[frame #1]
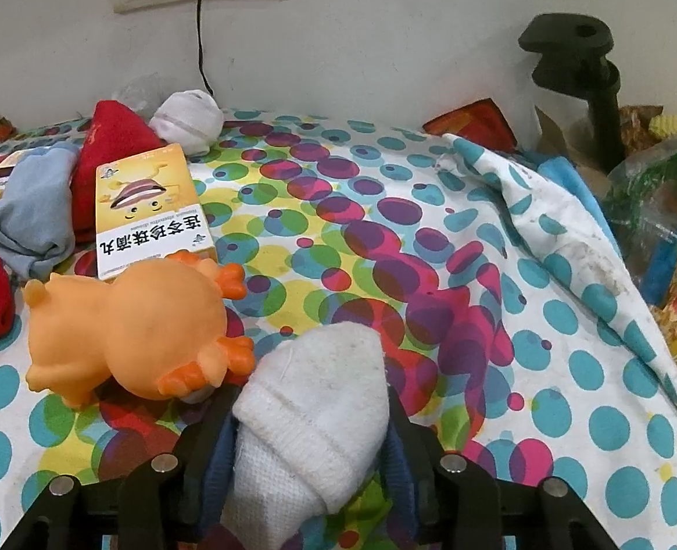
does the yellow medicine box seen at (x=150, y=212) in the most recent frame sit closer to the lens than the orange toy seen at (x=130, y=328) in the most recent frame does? nope
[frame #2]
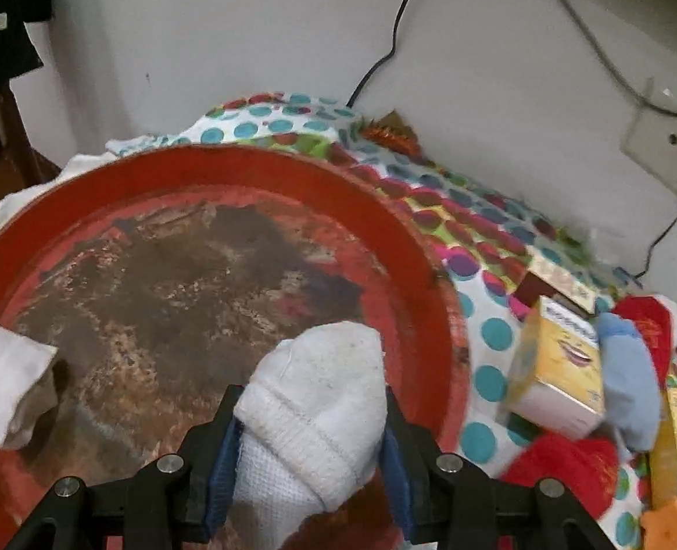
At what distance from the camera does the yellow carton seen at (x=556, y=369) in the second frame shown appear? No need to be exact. roughly 158 millimeters
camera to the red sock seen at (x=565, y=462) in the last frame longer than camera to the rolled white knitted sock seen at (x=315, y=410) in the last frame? yep
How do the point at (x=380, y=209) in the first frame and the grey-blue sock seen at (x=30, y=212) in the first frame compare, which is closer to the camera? the grey-blue sock seen at (x=30, y=212) in the first frame
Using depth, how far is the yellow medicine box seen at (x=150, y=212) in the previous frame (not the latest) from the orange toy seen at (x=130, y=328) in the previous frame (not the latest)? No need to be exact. roughly 69 millimeters
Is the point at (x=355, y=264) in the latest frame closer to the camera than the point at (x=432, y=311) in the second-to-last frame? nope
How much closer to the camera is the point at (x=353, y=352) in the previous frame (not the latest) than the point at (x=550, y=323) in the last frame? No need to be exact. 91 millimeters
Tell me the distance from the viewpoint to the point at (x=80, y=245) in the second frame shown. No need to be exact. roughly 222 millimeters
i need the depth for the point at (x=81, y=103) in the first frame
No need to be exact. roughly 283 millimeters
